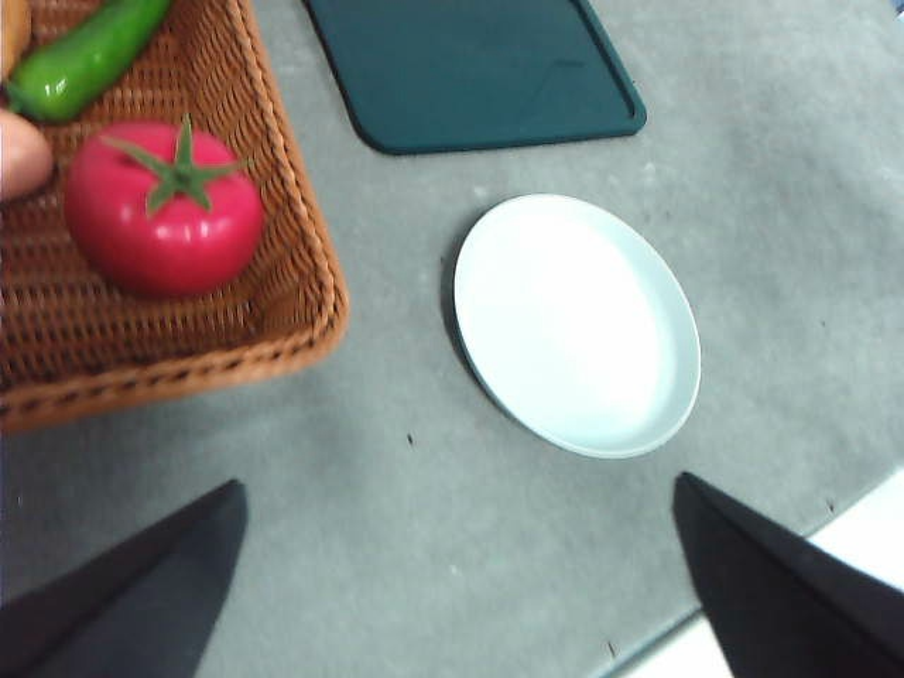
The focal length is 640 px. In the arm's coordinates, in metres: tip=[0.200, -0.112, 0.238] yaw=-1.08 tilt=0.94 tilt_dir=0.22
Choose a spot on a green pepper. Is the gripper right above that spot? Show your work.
Green pepper: pixel (85, 57)
Where the gripper would land: (301, 629)
Gap right in the picture: about -0.150 m
Gap up in the picture: about 0.255 m
Picture right, in the arm's axes = (cos(yaw), sin(yaw)) = (cos(-1.08), sin(-1.08)) = (0.471, -0.882)
Picture up, in the arm's axes = (-sin(yaw), cos(yaw)) = (0.882, 0.471)
Move = gap right * picture right + gap up * picture up = -0.150 * (0.471, -0.882) + 0.255 * (0.882, 0.471) = (0.154, 0.252) m
Target = tip + move = (0.200, -0.112) + (0.154, 0.252) = (0.354, 0.140) m
Length of the move = sqrt(0.154^2 + 0.252^2) = 0.295 m
Lined up (within 0.02 m)? 0.295 >= 0.02, so no
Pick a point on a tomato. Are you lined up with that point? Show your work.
Tomato: pixel (165, 209)
Where the gripper would land: (301, 629)
Gap right in the picture: about -0.088 m
Gap up in the picture: about 0.150 m
Picture right, in the arm's axes = (cos(yaw), sin(yaw)) = (cos(-1.08), sin(-1.08)) = (0.471, -0.882)
Picture up, in the arm's axes = (-sin(yaw), cos(yaw)) = (0.882, 0.471)
Move = gap right * picture right + gap up * picture up = -0.088 * (0.471, -0.882) + 0.150 * (0.882, 0.471) = (0.091, 0.148) m
Target = tip + move = (0.200, -0.112) + (0.091, 0.148) = (0.291, 0.036) m
Length of the move = sqrt(0.091^2 + 0.148^2) = 0.174 m
Lined up (within 0.02 m)? 0.174 >= 0.02, so no
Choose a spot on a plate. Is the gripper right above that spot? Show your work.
Plate: pixel (577, 324)
Where the gripper would land: (301, 629)
Gap right in the picture: about 0.159 m
Gap up in the picture: about 0.194 m
Picture right, in the arm's axes = (cos(yaw), sin(yaw)) = (cos(-1.08), sin(-1.08)) = (0.471, -0.882)
Picture up, in the arm's axes = (-sin(yaw), cos(yaw)) = (0.882, 0.471)
Move = gap right * picture right + gap up * picture up = 0.159 * (0.471, -0.882) + 0.194 * (0.882, 0.471) = (0.246, -0.049) m
Target = tip + move = (0.200, -0.112) + (0.246, -0.049) = (0.446, -0.161) m
Length of the move = sqrt(0.246^2 + (-0.049)^2) = 0.251 m
Lined up (within 0.02 m)? 0.251 >= 0.02, so no
